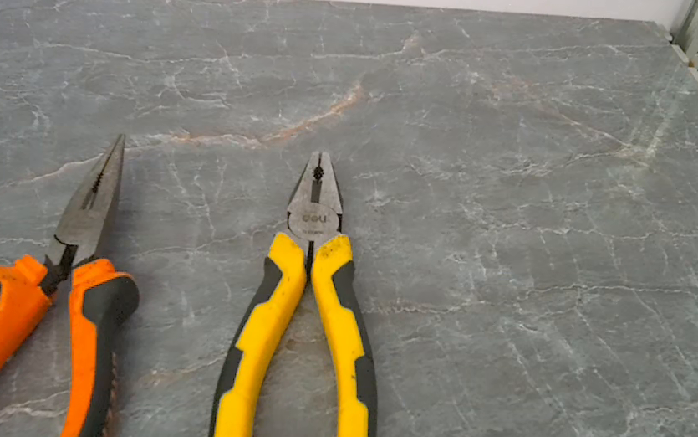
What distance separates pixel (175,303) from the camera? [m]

about 0.222 metres

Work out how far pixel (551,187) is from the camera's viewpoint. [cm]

about 28.3 centimetres

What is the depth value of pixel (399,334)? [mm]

about 215 millimetres

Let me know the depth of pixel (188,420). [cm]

about 18.7 centimetres

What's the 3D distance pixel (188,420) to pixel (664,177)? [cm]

about 25.9 centimetres

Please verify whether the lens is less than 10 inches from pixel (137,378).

yes

